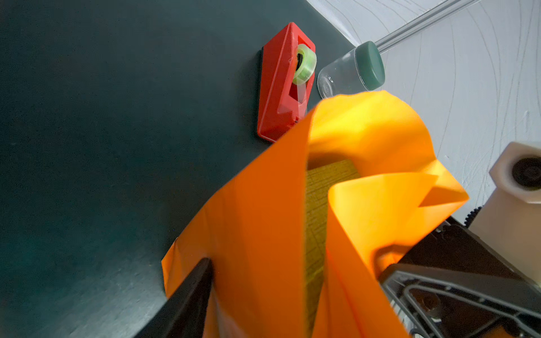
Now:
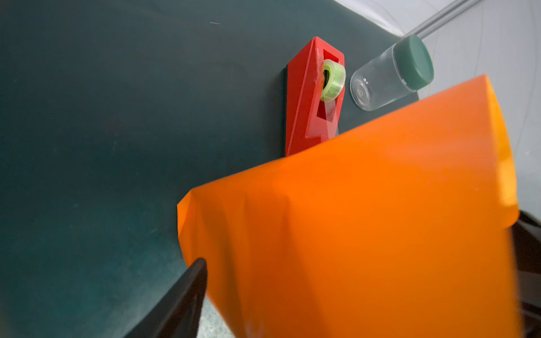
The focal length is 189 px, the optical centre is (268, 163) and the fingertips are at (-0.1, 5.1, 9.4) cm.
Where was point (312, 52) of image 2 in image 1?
[288, 35]
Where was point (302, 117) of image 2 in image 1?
[275, 94]
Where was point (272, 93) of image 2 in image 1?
[247, 71]
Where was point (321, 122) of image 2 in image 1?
[293, 102]
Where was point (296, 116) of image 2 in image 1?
[270, 92]
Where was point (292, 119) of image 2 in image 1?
[266, 95]
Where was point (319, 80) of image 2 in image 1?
[293, 61]
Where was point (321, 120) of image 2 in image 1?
[292, 100]
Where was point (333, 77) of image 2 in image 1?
[305, 61]
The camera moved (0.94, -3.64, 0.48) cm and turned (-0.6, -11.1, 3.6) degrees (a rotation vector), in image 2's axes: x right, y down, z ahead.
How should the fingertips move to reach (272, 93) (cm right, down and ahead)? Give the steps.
Match in image 1: (247, 71)
Lens distortion: small, but non-square pixels can throw off triangulation
Estimated depth ≈ 28.3 cm
Right of the camera ≈ 0.6 cm
Down from the camera ≈ -9.8 cm
From the fingertips = (right, down, depth) - fingertips = (0.6, -9.8, 28.3) - (-0.1, 5.1, 9.4) = (0.7, -14.9, 18.9) cm
Would the fingertips close on that exact spot? no
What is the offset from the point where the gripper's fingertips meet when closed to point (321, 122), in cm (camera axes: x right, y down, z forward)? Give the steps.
Match in image 1: (293, 102)
Lens distortion: small
Corrected for the turn = (293, 102) rotated by (0.6, 11.1, -3.6) degrees = (328, 94)
Disparity in y = 94 - 122 = -28 px
Pixels from centre = 94 - 163 = -69 px
Depth = (focal length · move down - pixels from centre · move ahead) / disparity = (189 · (-3.64) - (-69) · 0.48) / (-28) = (-687.96 - (-33.12)) / (-28) = -654.84 / (-28) = 23.4 cm
Right of the camera ≈ 6.6 cm
Down from the camera ≈ -4.7 cm
From the fingertips = (right, down, depth) - fingertips = (6.6, -4.7, 23.4) - (-0.1, 5.1, 9.4) = (6.7, -9.8, 14.0) cm
Would the fingertips close on that exact spot? no
